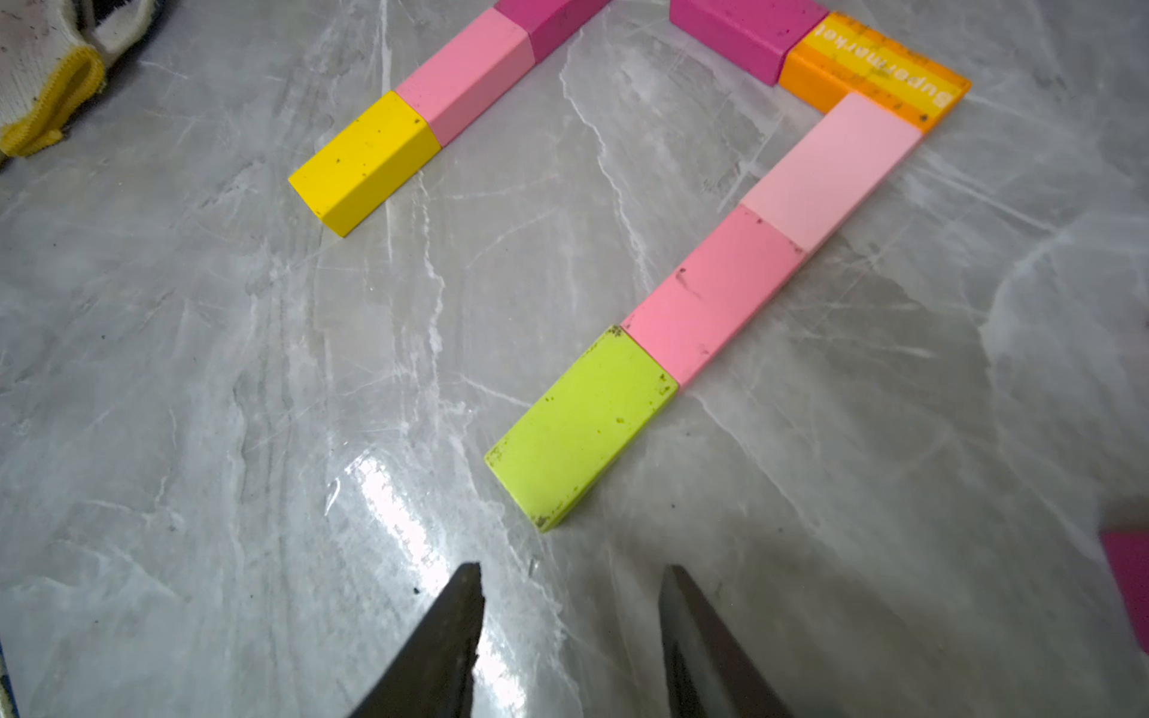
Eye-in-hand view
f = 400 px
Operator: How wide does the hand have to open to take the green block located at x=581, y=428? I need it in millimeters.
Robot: roughly 30 mm
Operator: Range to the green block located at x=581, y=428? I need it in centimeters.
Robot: About 12.9 cm.
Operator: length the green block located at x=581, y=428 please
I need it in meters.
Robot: Roughly 0.061 m.
